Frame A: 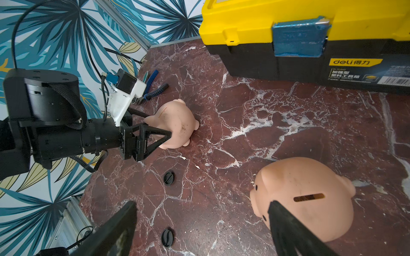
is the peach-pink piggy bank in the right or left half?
right

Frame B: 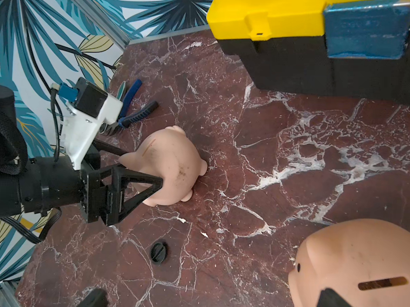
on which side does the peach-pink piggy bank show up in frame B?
right

